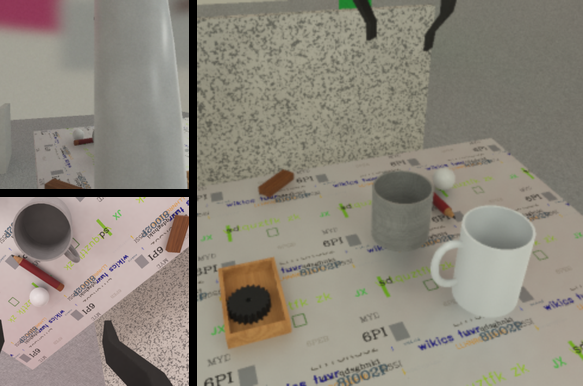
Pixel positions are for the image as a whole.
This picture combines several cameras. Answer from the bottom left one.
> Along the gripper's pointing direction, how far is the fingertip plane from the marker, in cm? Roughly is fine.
27 centimeters
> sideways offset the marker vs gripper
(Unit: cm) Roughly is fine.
5 centimeters left
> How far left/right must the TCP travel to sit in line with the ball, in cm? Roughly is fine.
5 centimeters left
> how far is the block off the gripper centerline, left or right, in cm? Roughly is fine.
21 centimeters right
